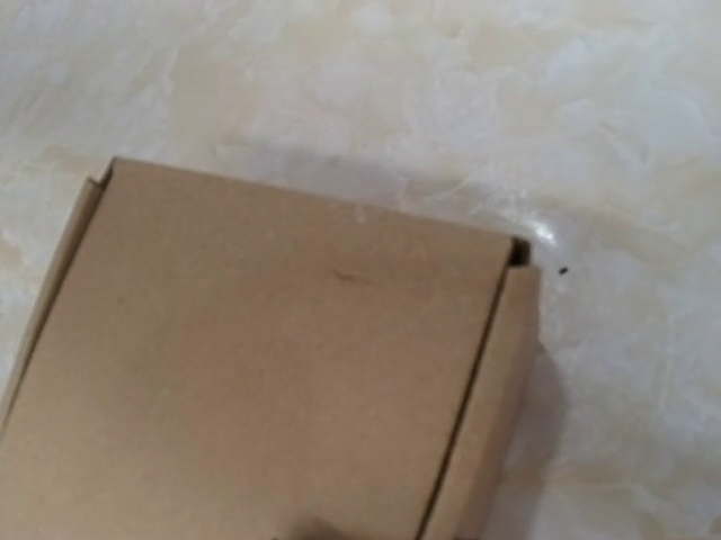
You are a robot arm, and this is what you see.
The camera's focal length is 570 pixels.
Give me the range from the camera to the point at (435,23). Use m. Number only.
0.201

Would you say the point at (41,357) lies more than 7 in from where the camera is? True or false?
False.

